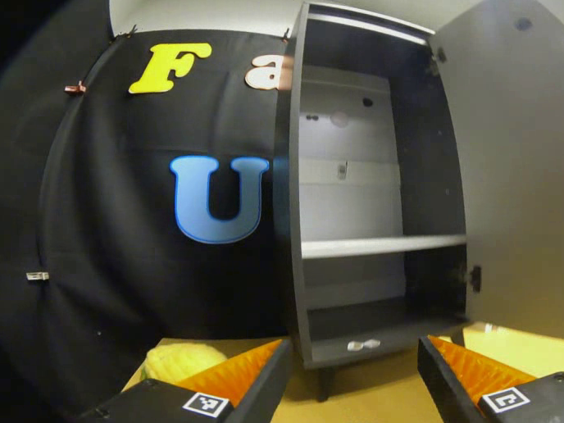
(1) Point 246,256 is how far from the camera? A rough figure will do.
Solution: 80 centimetres
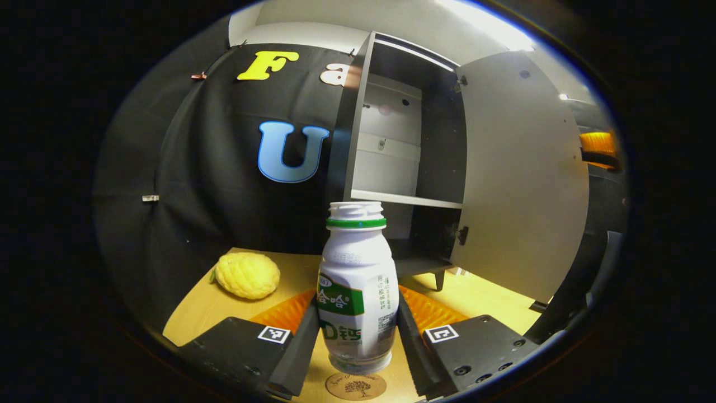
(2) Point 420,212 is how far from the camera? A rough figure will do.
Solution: 65 centimetres
